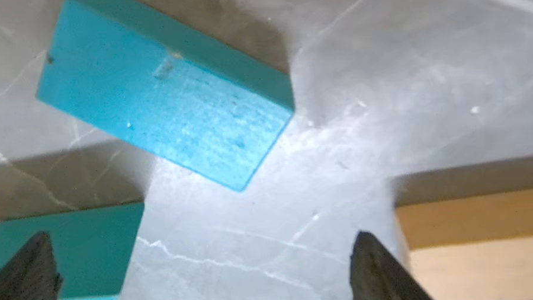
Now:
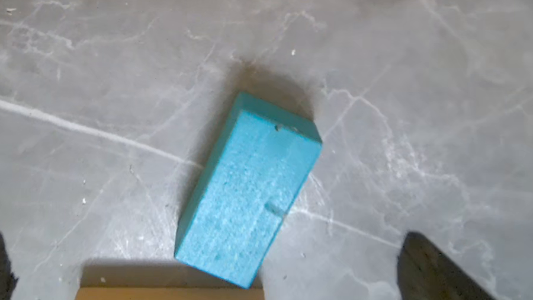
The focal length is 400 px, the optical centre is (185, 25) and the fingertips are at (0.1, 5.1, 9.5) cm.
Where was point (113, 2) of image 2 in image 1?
out of view
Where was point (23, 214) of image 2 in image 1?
[374, 122]
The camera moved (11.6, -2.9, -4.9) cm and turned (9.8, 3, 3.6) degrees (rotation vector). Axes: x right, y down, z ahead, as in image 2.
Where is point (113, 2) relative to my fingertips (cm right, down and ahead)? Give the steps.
Match in image 1: out of view, so can't triangulate
Estimated depth ≈ 13.9 cm
Right of the camera = (x - centre x) × depth / focal length = (113 - 185) × 13.9 / 400 = -2.5 cm
Down from the camera = (y - centre y) × depth / focal length = (2 - 25) × 13.9 / 400 = -0.8 cm
Offset = (right, down, depth) - fingertips = (-2.5, -0.8, 13.9) - (0.1, 5.1, 9.5) = (-2.6, -5.9, 4.4) cm
If I closed now, would that point be between the fingertips? no
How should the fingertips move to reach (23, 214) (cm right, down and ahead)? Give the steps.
Match in image 1: (374, 122)
Lens distortion: small
Without the rotation = (374, 122) rotated by (-9.8, -3, -3.6) degrees = (367, 183)
Parallax in x = 367 - 23 = 344 px
Pixels from centre = 367 - 185 = 182 px
Depth = (focal length × move right - pixels from centre × move ahead) / parallax = (400 × 11.6 - 182 × (-4.9)) / 344 = (4640 - (-891.8)) / 344 = 5531.8 / 344 = 16.1 cm
Right of the camera ≈ -6.5 cm
Down from the camera ≈ 7.1 cm
Offset = (right, down, depth) - fingertips = (-6.5, 7.1, 16.1) - (0.1, 5.1, 9.5) = (-6.6, 2.0, 6.6) cm
If I closed now, would that point be between the fingertips? no
